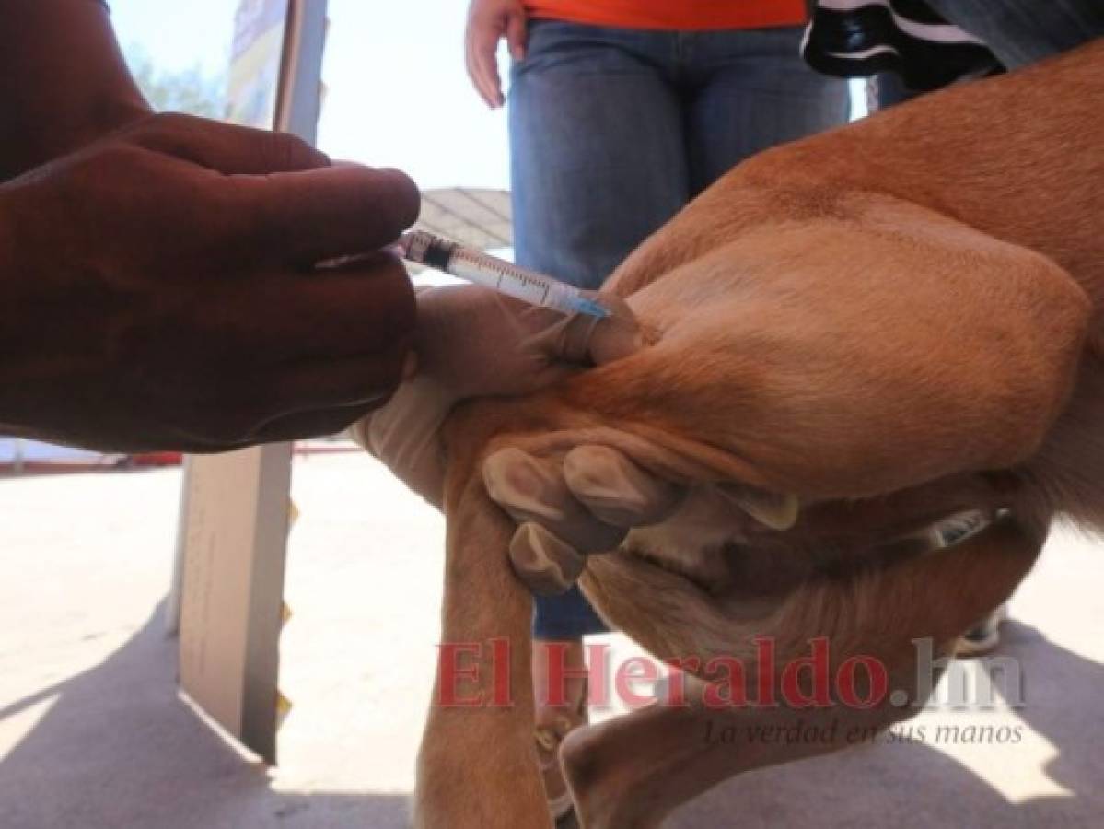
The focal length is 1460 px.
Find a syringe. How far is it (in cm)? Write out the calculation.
Location: (494, 273)
Edges: (400, 239), (608, 315)
Apparent span = √((608 - 400)² + (315 - 239)²) = 221 px
True span ≈ 7.0 cm
Distance from the camera = focal length × true span / apparent span = 1460 × 7.0 / 221 = 46.2 cm
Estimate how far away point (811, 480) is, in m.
0.450
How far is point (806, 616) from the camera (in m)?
0.537
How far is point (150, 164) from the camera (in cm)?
37.6
